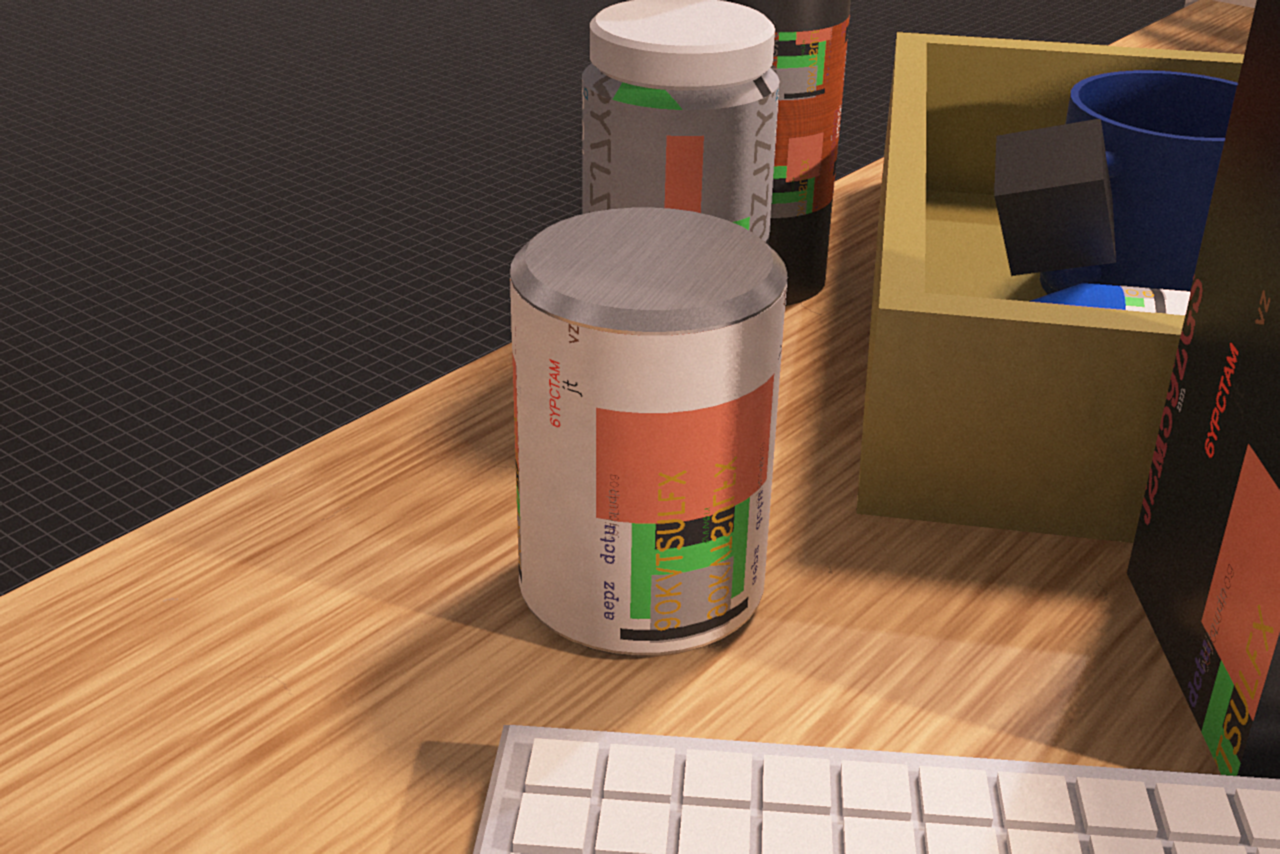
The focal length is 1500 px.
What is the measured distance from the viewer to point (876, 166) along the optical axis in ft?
2.512

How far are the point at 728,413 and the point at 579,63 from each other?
8.530ft

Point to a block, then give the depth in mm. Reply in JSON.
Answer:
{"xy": [1054, 198], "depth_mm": 519}

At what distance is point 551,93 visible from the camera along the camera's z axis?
2733 mm

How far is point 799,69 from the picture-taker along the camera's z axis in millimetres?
573

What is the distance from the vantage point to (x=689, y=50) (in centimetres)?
48.7

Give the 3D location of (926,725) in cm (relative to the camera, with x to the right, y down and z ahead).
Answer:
(7.7, 8.1, 40.5)

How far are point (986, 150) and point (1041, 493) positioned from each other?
28.7cm

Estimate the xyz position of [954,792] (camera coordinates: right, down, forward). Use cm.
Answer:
(7.5, 8.8, 36.0)

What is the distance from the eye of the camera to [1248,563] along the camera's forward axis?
0.375 metres

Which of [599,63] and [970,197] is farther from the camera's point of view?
[970,197]

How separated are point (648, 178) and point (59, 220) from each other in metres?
1.903

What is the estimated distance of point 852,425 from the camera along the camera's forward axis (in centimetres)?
54.1

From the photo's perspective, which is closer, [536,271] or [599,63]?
[536,271]

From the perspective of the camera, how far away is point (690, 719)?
405 mm

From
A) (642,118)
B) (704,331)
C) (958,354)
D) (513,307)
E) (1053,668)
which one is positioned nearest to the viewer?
(704,331)

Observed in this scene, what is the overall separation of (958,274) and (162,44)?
263.1cm

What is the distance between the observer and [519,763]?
0.370 metres
